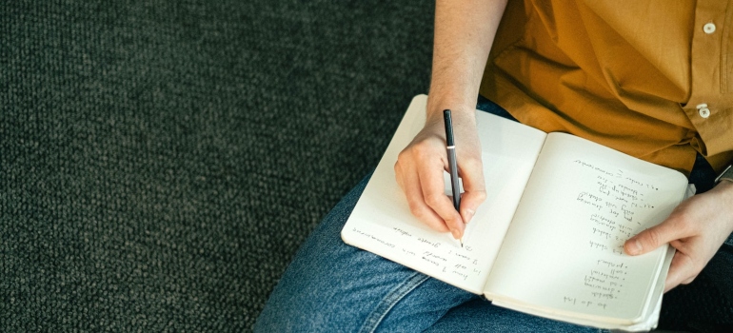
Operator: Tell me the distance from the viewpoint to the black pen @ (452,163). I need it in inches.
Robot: The black pen @ (452,163) is at a depth of 34.6 in.
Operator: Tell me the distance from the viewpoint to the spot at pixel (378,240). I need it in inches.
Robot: The spot at pixel (378,240) is at a depth of 35.8 in.
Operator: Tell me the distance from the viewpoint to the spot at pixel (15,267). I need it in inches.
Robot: The spot at pixel (15,267) is at a depth of 46.2 in.
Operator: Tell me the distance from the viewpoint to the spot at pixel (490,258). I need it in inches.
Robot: The spot at pixel (490,258) is at a depth of 35.2 in.
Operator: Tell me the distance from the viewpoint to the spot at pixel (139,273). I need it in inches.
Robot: The spot at pixel (139,273) is at a depth of 46.6 in.
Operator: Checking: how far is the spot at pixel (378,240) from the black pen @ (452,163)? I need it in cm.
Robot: The distance from the spot at pixel (378,240) to the black pen @ (452,163) is 10.7 cm.
